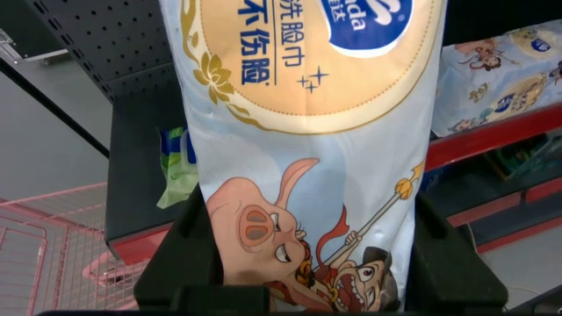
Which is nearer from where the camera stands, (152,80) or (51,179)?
(152,80)

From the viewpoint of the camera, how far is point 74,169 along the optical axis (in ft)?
5.684

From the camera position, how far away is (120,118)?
1.725 feet

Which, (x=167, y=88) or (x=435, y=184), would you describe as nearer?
(x=167, y=88)

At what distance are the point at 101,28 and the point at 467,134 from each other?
581mm

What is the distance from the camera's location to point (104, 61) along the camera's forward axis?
500 mm

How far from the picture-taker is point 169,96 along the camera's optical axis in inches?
21.20

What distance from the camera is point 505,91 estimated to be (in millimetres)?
349

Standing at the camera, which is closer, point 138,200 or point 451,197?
point 138,200

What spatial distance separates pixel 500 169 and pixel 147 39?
0.938 meters

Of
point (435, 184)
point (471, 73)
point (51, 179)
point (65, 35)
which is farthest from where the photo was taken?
point (51, 179)

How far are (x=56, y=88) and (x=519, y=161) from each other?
271.1cm

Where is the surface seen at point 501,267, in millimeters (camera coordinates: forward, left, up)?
(1188, -924, -439)

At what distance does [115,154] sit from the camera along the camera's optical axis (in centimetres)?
47.6

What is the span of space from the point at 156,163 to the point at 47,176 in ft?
5.760

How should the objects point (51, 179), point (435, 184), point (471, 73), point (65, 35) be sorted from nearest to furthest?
point (471, 73), point (65, 35), point (435, 184), point (51, 179)

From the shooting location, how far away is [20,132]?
195.0cm

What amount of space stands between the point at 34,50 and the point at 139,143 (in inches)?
92.69

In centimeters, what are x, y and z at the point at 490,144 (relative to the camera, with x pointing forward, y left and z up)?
(42.1, -31.0, 2.5)

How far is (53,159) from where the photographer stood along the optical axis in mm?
1798

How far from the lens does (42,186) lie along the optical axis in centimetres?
170.1

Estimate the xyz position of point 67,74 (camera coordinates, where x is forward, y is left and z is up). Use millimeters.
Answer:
(2219, 1625, 670)

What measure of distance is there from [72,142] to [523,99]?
2210mm
